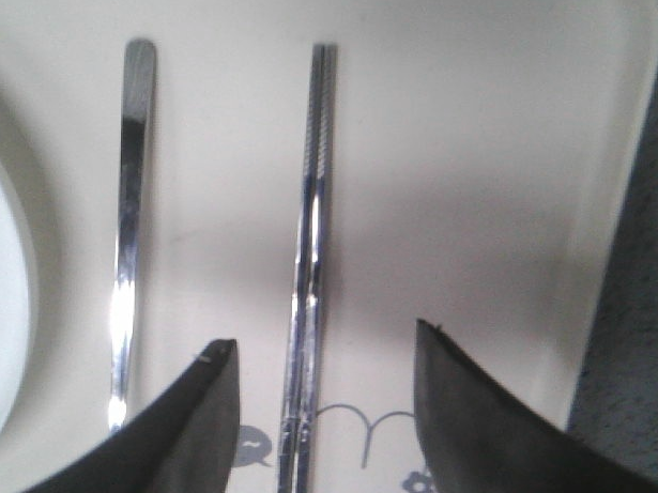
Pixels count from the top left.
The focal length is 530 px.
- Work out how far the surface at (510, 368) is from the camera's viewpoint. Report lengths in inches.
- Roughly 7.3 in from the viewpoint.
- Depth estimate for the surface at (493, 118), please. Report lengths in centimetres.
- That's 16.8 cm.
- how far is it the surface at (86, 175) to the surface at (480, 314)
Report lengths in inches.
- Looks like 5.5 in.
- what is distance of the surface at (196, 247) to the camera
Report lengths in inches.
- 6.9 in or so.
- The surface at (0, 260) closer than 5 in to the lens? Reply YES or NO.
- NO
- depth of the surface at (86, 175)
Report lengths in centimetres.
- It's about 17.1 cm away.
